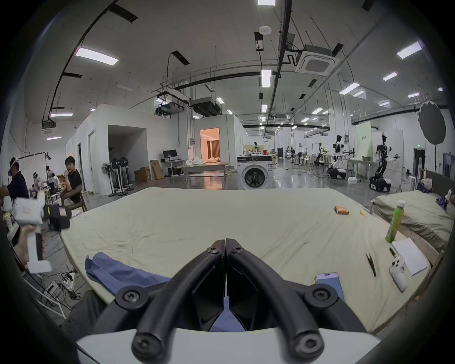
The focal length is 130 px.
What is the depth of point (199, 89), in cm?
691.0
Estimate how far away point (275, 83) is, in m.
4.074
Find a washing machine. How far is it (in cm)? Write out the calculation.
Position in the image: (255, 173)
Opposite edges: (237, 172), (272, 171)
Apparent size = sqrt((272 - 237)^2 + (172 - 171)^2) = 35 px
Real size: about 58.8 cm
Depth = focal length * real size / apparent size = 130 * 58.8 / 35 = 218.4 cm
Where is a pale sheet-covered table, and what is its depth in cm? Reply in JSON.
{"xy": [222, 222], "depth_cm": 65.5}
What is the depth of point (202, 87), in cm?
689.2
